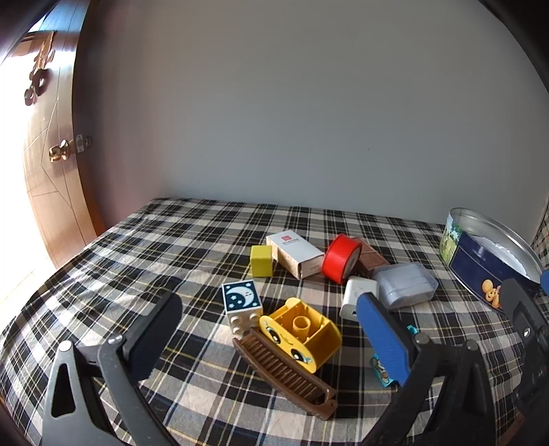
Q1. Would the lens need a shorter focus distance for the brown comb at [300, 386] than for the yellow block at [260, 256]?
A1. yes

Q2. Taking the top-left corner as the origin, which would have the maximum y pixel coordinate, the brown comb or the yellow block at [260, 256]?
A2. the brown comb

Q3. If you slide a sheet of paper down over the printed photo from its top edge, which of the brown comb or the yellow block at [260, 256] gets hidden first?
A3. the yellow block

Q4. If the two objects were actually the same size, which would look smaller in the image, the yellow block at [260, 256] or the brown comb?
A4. the yellow block

